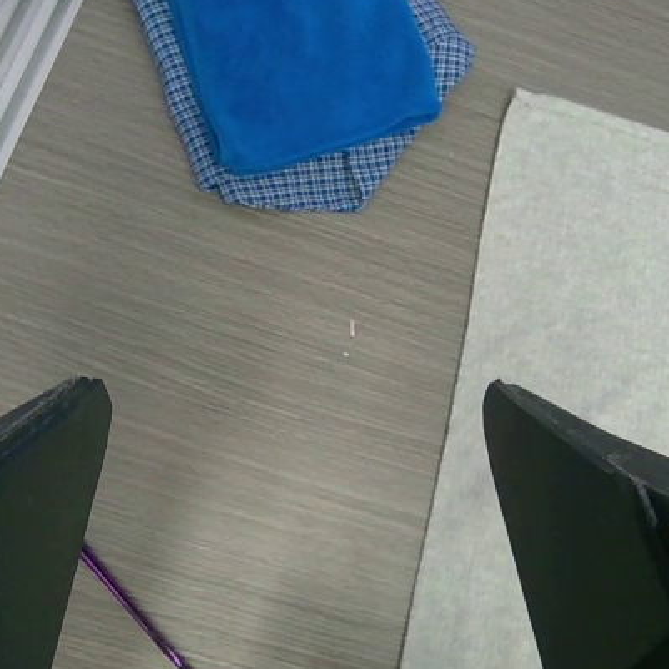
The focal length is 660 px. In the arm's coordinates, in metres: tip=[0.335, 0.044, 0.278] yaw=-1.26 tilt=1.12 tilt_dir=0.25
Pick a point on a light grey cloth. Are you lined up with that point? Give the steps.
Light grey cloth: pixel (659, 294)
Going straight down, the gripper lands at: (240, 447)
Offset right in the image ≈ 0.294 m
Offset up in the image ≈ 0.107 m
Image right, in the arm's axes = (cos(yaw), sin(yaw)) = (cos(-1.26), sin(-1.26)) = (0.306, -0.952)
Image up, in the arm's axes = (-sin(yaw), cos(yaw)) = (0.952, 0.306)
Move = offset right × image right + offset up × image up = 0.294 × (0.306, -0.952) + 0.107 × (0.952, 0.306) = (0.192, -0.247) m
Target = tip + move = (0.335, 0.044) + (0.192, -0.247) = (0.527, -0.203) m
Distance to move = √(0.192² + (-0.247)²) = 0.313 m
Lined up (within 0.02 m)? 0.313 ≥ 0.02, so no
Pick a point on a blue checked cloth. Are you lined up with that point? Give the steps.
Blue checked cloth: pixel (336, 182)
Going straight down, the gripper lands at: (240, 447)
Offset right in the image ≈ 0.058 m
Offset up in the image ≈ 0.170 m
Image right, in the arm's axes = (cos(yaw), sin(yaw)) = (cos(-1.26), sin(-1.26)) = (0.306, -0.952)
Image up, in the arm's axes = (-sin(yaw), cos(yaw)) = (0.952, 0.306)
Move = offset right × image right + offset up × image up = 0.058 × (0.306, -0.952) + 0.170 × (0.952, 0.306) = (0.180, -0.003) m
Target = tip + move = (0.335, 0.044) + (0.180, -0.003) = (0.515, 0.041) m
Distance to move = √(0.180² + (-0.003)²) = 0.180 m
Lined up (within 0.02 m)? 0.180 ≥ 0.02, so no
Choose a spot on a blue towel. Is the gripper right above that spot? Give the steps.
Blue towel: pixel (302, 45)
Going straight down, the gripper lands at: (240, 447)
Offset right in the image ≈ 0.032 m
Offset up in the image ≈ 0.253 m
Image right, in the arm's axes = (cos(yaw), sin(yaw)) = (cos(-1.26), sin(-1.26)) = (0.306, -0.952)
Image up, in the arm's axes = (-sin(yaw), cos(yaw)) = (0.952, 0.306)
Move = offset right × image right + offset up × image up = 0.032 × (0.306, -0.952) + 0.253 × (0.952, 0.306) = (0.251, 0.047) m
Target = tip + move = (0.335, 0.044) + (0.251, 0.047) = (0.586, 0.091) m
Distance to move = √(0.251² + 0.047²) = 0.255 m
Lined up (within 0.02 m)? 0.255 ≥ 0.02, so no
